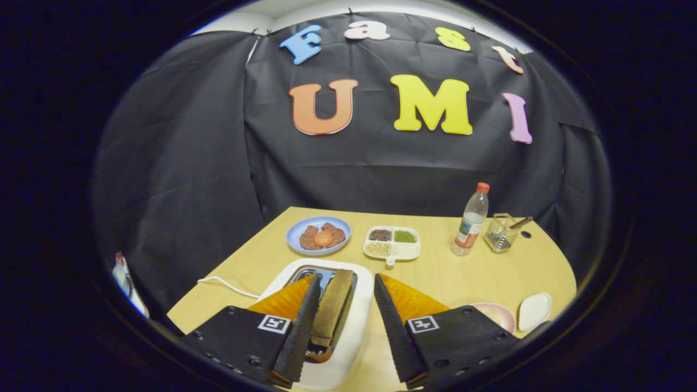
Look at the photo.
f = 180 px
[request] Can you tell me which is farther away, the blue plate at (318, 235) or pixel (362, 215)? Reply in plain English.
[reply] Of the blue plate at (318, 235) and pixel (362, 215), the camera is farther from pixel (362, 215).
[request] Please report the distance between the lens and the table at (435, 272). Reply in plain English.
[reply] The table at (435, 272) lies at roughly 0.371 metres from the camera.
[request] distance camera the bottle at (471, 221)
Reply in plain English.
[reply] The camera depth at the bottle at (471, 221) is 0.370 metres.
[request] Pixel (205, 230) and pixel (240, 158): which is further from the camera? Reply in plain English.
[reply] Of pixel (205, 230) and pixel (240, 158), the more distant from the viewpoint is pixel (240, 158).
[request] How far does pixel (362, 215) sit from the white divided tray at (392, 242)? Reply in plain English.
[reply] The distance of the white divided tray at (392, 242) from pixel (362, 215) is about 0.221 metres.
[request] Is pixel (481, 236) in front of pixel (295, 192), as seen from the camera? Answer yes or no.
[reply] yes
